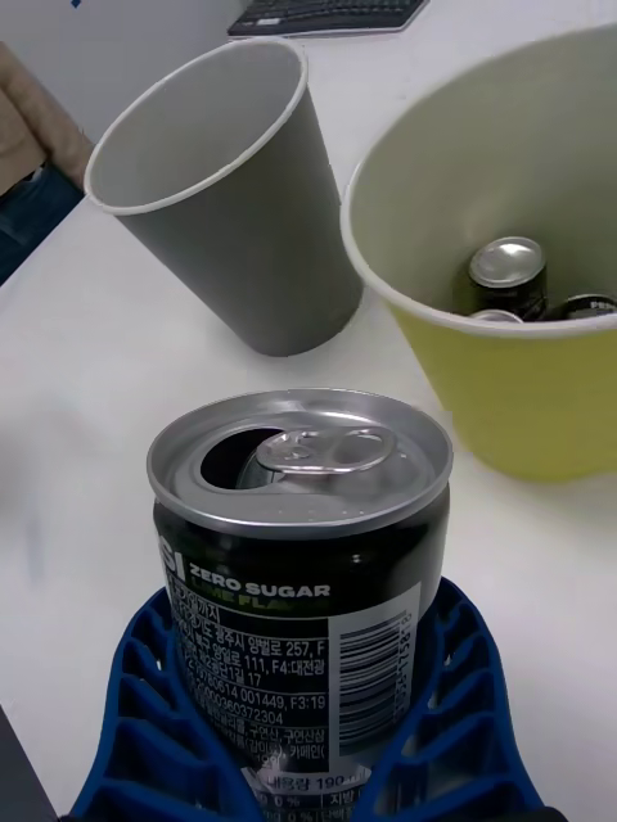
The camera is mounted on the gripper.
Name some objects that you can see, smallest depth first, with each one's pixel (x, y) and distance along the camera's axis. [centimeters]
- yellow bucket: [523, 141], 32.1 cm
- black keyboard: [262, 17], 96.1 cm

